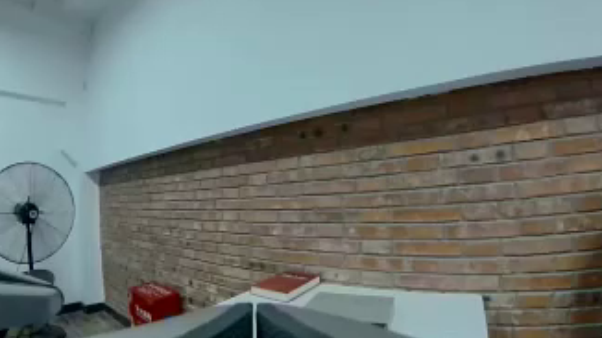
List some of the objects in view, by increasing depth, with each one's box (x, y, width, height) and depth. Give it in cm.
red book: [251, 273, 70, 28], 93.6 cm
red box: [129, 283, 54, 42], 143.8 cm

